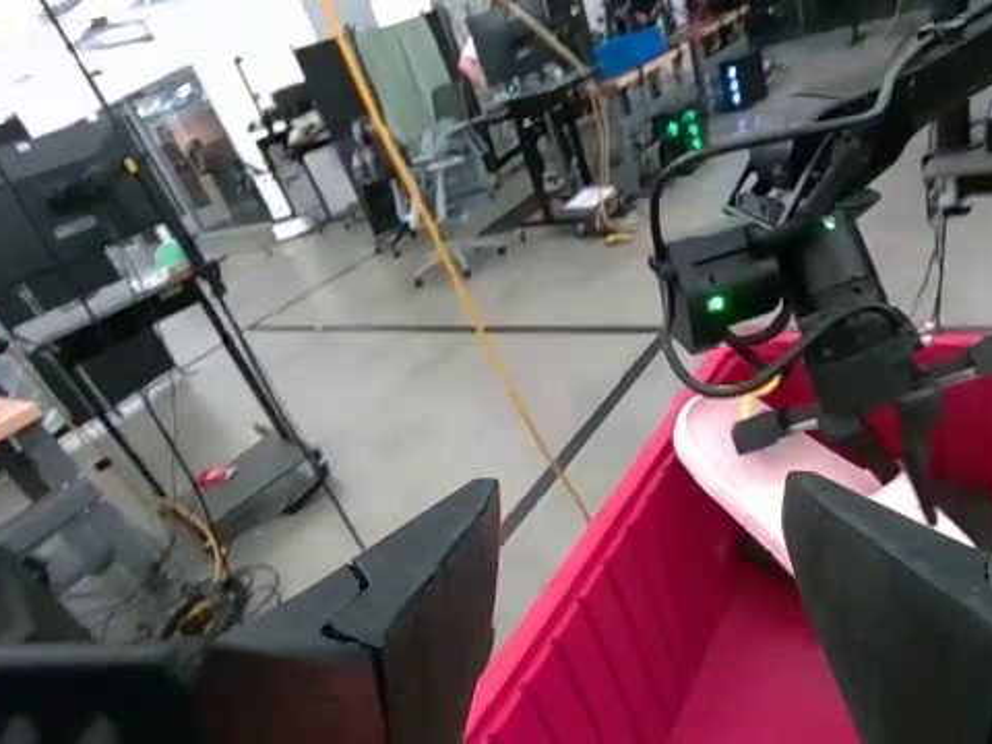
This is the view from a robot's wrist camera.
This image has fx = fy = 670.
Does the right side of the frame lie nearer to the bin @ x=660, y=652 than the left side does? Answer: yes
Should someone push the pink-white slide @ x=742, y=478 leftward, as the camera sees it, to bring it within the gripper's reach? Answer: yes
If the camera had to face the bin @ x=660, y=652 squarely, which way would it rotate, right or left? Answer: right
